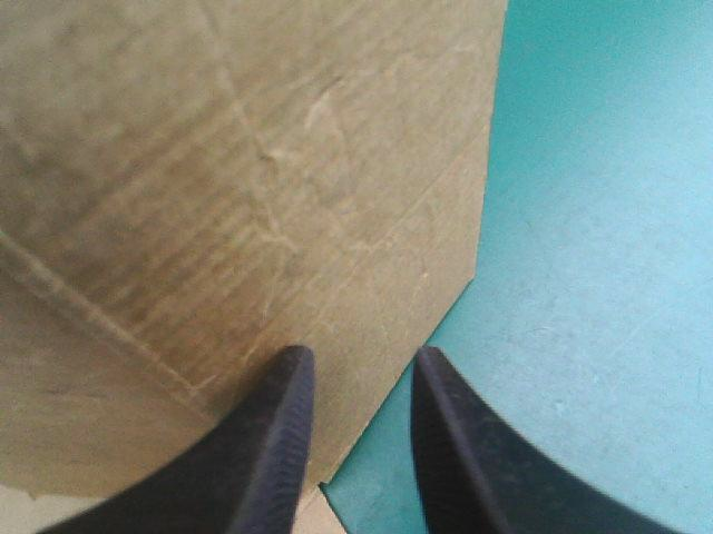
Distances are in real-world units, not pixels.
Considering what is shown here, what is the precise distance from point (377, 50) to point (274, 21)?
22 millimetres

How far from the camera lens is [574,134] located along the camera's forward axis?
24.1 cm

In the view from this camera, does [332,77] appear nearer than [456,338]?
Yes

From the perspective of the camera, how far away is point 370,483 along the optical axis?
0.664 feet

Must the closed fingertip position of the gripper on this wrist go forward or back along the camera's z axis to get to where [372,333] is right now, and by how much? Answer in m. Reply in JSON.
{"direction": "forward", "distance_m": 0.040}

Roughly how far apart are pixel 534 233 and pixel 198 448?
18.0 centimetres

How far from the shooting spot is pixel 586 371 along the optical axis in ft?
0.67

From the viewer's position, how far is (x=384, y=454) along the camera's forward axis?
0.21m

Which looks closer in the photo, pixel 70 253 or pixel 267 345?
pixel 70 253

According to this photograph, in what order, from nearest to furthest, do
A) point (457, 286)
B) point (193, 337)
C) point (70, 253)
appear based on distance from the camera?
point (70, 253) < point (193, 337) < point (457, 286)

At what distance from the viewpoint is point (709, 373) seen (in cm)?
19.6

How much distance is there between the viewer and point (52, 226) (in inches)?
2.40

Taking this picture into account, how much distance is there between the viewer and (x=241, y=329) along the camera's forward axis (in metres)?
0.10

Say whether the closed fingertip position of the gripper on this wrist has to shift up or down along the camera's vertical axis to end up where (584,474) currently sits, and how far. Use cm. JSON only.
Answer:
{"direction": "down", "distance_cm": 4.8}

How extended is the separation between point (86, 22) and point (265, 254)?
47 millimetres

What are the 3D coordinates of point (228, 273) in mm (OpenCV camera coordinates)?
(-20, 5, 88)

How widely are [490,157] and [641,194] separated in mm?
62

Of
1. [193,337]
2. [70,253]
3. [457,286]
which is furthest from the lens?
[457,286]

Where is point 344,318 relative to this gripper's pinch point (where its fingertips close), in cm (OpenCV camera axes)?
(-0.4, -1.3, 1.5)

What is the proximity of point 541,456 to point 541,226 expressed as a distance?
161 mm

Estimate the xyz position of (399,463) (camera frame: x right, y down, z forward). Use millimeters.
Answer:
(16, 82, 203)

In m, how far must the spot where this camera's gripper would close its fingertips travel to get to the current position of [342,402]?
0.06

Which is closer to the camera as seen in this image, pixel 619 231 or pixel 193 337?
pixel 193 337

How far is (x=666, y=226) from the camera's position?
21.9cm

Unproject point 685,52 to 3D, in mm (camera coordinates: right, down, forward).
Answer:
(147, -84, 246)

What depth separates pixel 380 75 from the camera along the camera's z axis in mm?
91
